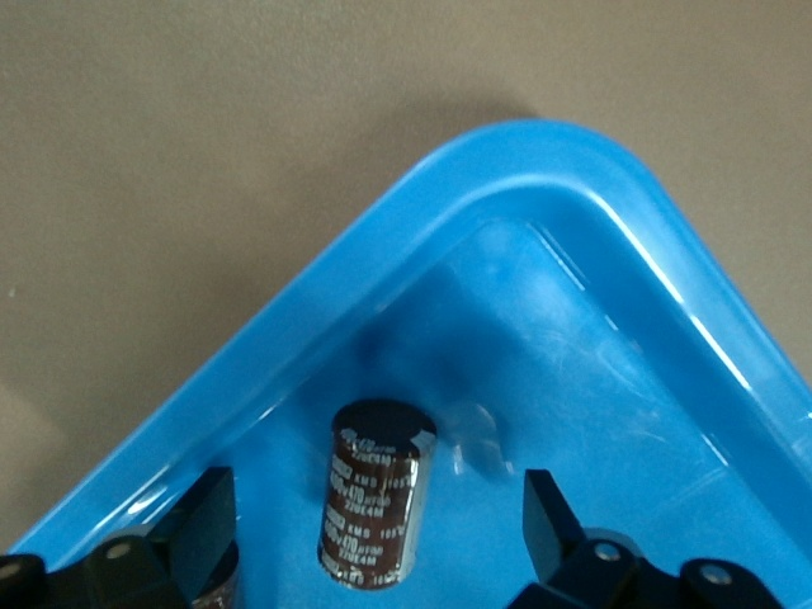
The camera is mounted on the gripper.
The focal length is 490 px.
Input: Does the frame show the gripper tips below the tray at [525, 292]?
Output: Yes
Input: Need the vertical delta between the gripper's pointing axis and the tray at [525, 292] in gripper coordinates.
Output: Up by 6.9 centimeters
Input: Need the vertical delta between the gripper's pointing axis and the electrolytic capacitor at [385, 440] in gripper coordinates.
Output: Up by 3.1 centimeters
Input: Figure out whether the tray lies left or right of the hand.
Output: Right
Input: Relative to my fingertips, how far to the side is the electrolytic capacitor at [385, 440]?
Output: Right by 0.4 centimeters
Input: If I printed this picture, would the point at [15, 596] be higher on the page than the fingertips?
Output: No
